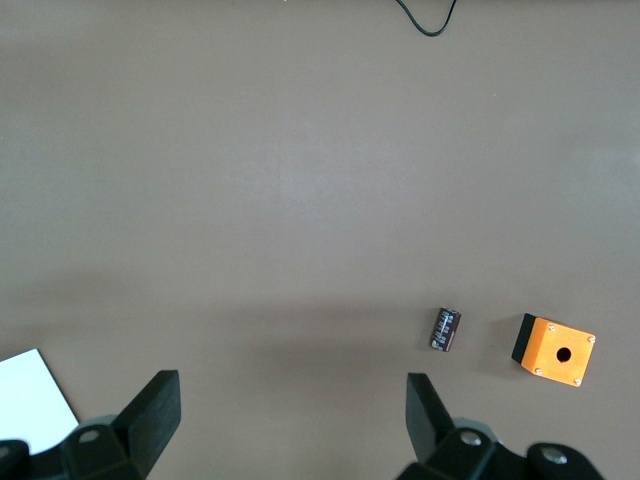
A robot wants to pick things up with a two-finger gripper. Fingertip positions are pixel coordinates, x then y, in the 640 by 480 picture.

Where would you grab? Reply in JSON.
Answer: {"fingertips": [[426, 316], [461, 335]]}

